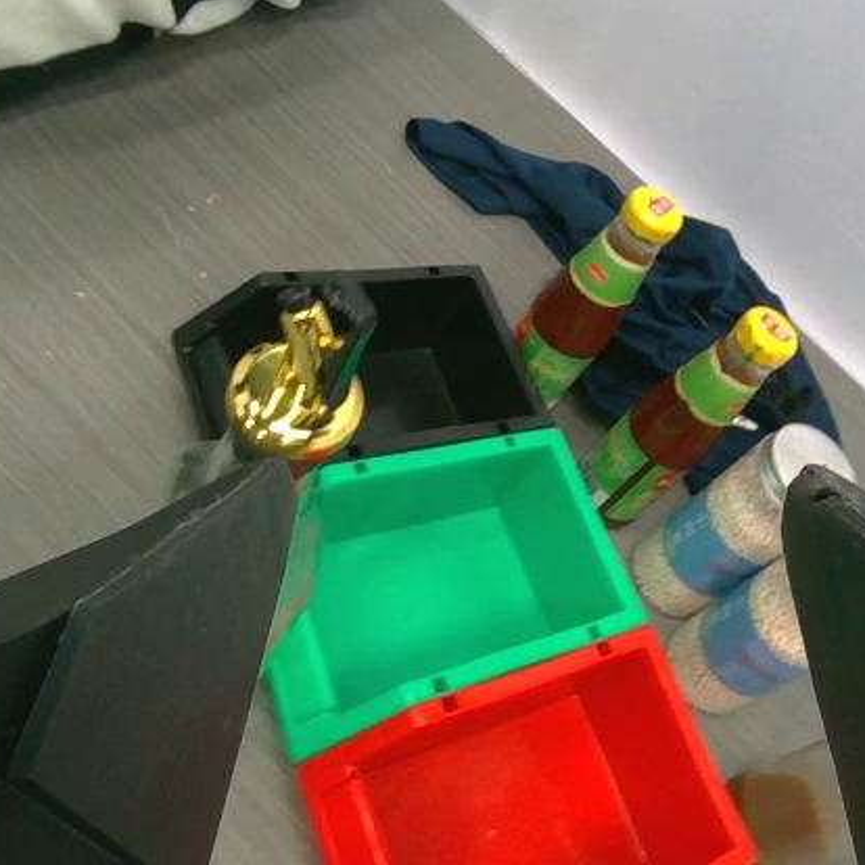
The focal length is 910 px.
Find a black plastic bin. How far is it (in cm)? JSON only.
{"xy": [443, 375], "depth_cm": 60.0}
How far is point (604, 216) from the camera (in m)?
0.726
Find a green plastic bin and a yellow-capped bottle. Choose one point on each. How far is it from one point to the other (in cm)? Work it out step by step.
Green plastic bin: at (475, 583), depth ≈ 52.5 cm
Yellow-capped bottle: at (659, 441), depth ≈ 52.6 cm
Gap in the image plane ≈ 13.5 cm
Depth gap = 52.6 - 52.5 = 0.1 cm
Distance = √(gap in the image plane² + depth gap²) = √(13.5² + 0.1²) = 13.5 cm
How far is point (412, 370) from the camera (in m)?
0.595
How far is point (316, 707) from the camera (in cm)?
40.9
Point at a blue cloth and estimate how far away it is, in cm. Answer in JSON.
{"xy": [703, 289], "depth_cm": 67.0}
